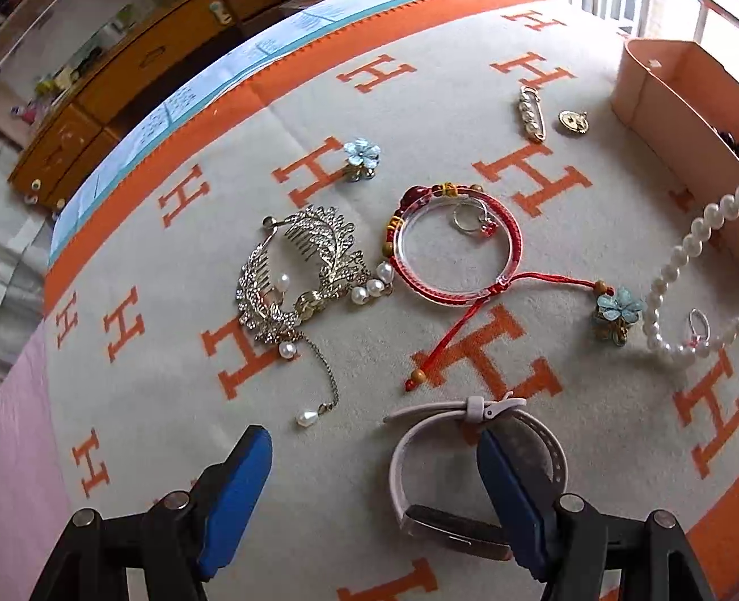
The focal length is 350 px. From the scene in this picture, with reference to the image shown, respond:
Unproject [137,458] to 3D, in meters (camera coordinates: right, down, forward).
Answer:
(-0.152, 0.097, 0.172)

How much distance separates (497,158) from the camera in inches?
6.90

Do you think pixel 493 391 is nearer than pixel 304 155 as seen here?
Yes

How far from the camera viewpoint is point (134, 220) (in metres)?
0.26

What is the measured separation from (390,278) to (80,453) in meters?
0.28

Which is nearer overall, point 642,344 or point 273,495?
point 642,344

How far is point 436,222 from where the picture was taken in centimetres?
17.0

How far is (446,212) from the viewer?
17.1 cm

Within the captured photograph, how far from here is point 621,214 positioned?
14.6 cm

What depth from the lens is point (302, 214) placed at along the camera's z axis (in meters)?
0.20

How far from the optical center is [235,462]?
8.6cm

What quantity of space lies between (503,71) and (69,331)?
0.43 m

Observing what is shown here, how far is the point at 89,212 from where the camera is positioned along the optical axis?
0.998 ft

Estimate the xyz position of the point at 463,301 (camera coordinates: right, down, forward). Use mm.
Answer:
(41, 0, 150)

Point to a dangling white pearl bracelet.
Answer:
(713,274)

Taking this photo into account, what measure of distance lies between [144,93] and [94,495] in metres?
1.07

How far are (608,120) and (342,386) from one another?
0.23 meters

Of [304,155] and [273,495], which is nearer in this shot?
[273,495]
